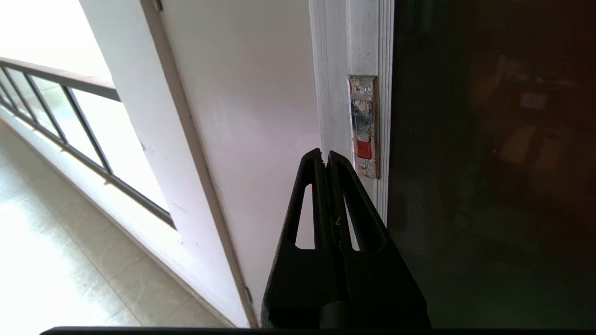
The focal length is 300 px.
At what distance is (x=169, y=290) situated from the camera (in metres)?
1.870

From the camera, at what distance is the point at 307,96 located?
1.794 ft

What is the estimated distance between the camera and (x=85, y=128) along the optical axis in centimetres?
191.0

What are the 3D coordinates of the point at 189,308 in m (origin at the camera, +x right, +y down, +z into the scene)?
(-0.634, 0.816, 1.741)

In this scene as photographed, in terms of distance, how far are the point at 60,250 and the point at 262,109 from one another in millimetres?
2529

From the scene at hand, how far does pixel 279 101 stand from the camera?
60.1cm

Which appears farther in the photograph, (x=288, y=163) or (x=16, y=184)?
(x=16, y=184)

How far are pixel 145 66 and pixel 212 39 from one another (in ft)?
1.065

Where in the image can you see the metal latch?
(364, 126)

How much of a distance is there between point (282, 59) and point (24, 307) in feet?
8.005

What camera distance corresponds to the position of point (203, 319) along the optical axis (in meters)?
1.676

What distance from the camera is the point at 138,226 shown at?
197.1cm

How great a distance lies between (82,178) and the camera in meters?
2.618

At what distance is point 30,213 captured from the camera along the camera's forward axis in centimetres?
275.0

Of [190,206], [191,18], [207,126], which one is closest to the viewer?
[191,18]

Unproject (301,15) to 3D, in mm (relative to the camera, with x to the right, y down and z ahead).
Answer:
(3, -239, 474)

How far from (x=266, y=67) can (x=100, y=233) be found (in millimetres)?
2504

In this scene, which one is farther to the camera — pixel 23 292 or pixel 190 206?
pixel 23 292
